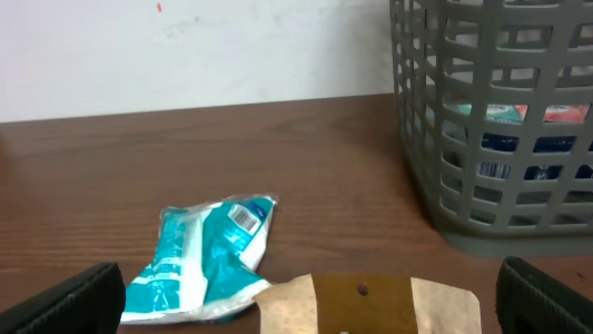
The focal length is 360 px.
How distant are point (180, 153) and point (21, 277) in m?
0.228

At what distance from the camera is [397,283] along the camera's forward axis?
21.1cm

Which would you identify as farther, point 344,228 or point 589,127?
point 344,228

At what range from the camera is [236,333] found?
266 millimetres

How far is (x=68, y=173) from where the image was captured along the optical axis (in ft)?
1.565

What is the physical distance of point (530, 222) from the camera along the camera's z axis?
0.909ft

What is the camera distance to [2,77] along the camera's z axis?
1.964 ft

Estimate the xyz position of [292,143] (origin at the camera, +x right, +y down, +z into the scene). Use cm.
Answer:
(-0.6, -3.3, 49.8)

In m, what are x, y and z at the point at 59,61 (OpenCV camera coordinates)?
(-0.392, -0.174, 0.585)

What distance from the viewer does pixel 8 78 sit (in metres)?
0.600

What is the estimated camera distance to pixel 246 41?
56.9cm

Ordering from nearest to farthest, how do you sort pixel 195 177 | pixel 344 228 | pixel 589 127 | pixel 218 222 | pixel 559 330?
pixel 559 330
pixel 589 127
pixel 218 222
pixel 344 228
pixel 195 177

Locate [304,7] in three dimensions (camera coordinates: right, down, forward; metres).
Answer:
(0.012, -0.243, 0.543)

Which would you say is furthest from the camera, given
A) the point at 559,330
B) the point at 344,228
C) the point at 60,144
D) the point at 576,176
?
the point at 60,144

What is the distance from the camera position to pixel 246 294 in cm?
25.6

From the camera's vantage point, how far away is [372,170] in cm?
42.6

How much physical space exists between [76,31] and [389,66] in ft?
1.662

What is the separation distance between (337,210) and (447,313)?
7.55 inches

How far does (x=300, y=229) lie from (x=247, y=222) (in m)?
0.058

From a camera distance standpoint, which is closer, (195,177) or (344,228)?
(344,228)

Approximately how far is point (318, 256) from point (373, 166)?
0.510 ft

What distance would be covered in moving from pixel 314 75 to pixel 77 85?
40.5cm

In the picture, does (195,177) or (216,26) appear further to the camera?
(216,26)
